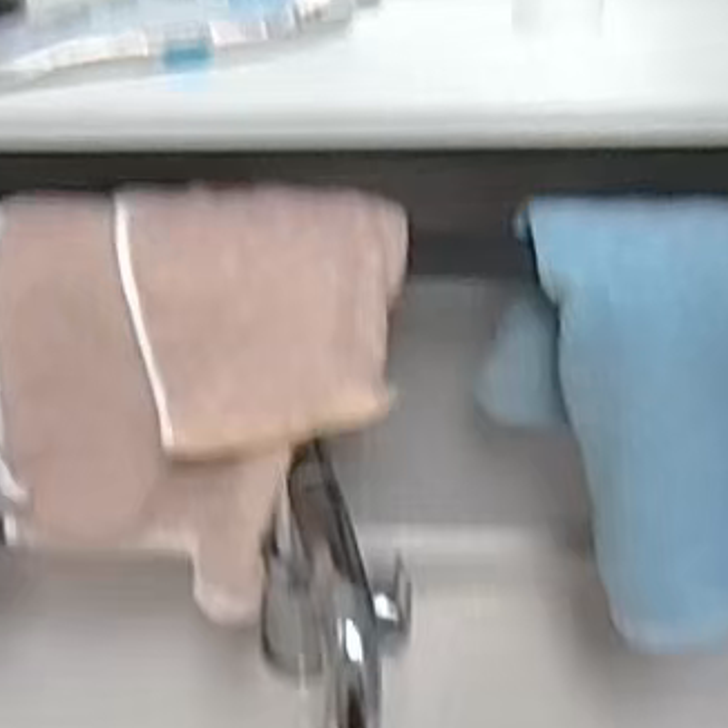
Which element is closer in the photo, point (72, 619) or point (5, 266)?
point (5, 266)

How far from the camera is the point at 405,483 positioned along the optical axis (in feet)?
2.592

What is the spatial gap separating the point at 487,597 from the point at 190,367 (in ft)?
1.117

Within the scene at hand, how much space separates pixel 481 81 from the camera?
51.9 cm

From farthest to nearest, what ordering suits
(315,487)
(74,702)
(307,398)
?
(74,702)
(315,487)
(307,398)

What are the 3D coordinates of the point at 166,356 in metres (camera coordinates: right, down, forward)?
(-0.080, -0.003, 0.515)

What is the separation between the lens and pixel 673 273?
50.9 cm

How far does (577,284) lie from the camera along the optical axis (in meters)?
0.516

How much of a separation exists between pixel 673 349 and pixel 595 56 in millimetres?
119

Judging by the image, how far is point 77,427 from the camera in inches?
22.00

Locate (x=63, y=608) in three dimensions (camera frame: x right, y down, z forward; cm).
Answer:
(-18.7, 15.2, 79.8)

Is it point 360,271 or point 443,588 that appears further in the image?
point 443,588

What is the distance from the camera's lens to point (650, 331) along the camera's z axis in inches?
20.35

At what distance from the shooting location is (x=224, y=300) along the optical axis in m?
0.505

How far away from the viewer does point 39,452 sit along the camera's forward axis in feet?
1.838

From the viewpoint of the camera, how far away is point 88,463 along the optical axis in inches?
22.44

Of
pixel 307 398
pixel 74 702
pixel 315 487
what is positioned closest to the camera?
pixel 307 398

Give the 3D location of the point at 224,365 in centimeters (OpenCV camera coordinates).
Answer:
(-5.6, 0.0, 51.3)

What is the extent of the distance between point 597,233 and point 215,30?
170 mm

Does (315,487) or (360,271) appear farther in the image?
(315,487)

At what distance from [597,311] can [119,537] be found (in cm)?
24.5

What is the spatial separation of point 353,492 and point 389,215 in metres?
0.285

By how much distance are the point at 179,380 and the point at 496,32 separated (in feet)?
0.619
